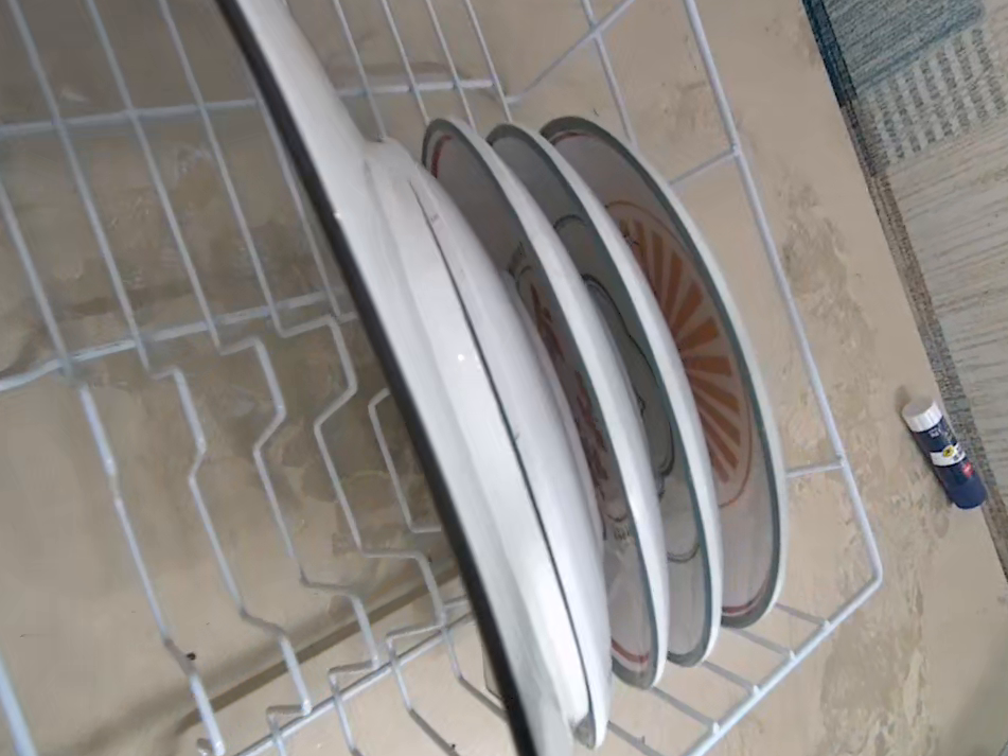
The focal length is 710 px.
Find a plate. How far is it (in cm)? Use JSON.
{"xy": [670, 250], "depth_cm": 21.3}
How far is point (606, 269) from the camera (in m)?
0.20
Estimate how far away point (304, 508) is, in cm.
31.0
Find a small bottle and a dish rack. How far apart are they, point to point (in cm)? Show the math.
Small bottle: at (924, 418), depth ≈ 56.4 cm
Dish rack: at (310, 709), depth ≈ 29.8 cm
Difference in the image plane ≈ 42.3 cm
Depth difference = 56.4 - 29.8 = 26.6 cm
Total distance = √(difference in the image plane² + depth difference²) = √(42.3² + 26.6²) = 50.0 cm
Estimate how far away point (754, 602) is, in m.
0.23
